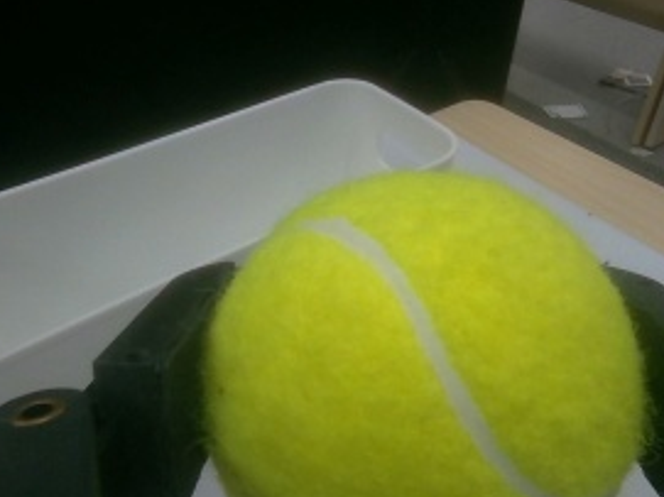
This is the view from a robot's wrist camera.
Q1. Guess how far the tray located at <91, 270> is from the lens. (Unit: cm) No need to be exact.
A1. It's about 27 cm away.

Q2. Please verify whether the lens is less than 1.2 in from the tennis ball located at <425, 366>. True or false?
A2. False.

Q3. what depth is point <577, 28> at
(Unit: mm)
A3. 2270 mm.

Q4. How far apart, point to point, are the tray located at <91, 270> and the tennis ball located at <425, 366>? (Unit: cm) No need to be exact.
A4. The distance is about 25 cm.

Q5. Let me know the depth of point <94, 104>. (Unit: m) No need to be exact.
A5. Looks like 1.08 m.

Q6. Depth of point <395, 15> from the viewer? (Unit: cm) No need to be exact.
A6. That's 135 cm.

